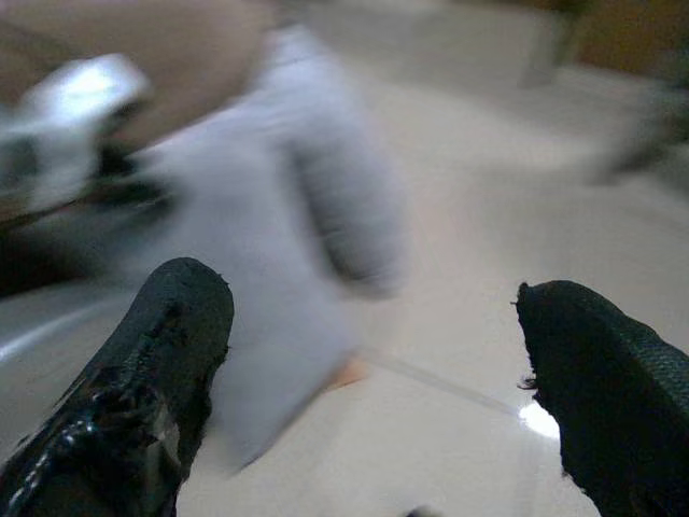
From where this photo was taken, how far away is the point at (247, 241) in cm? Answer in JSON.
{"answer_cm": 47.1}

From where this photo was taken, how far away is the point at (580, 451) in cm? Answer in JSON.
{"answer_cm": 8.0}

From where this photo was taken, how far away is the point at (295, 392) in cm? Answer in JSON.
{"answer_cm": 60.7}

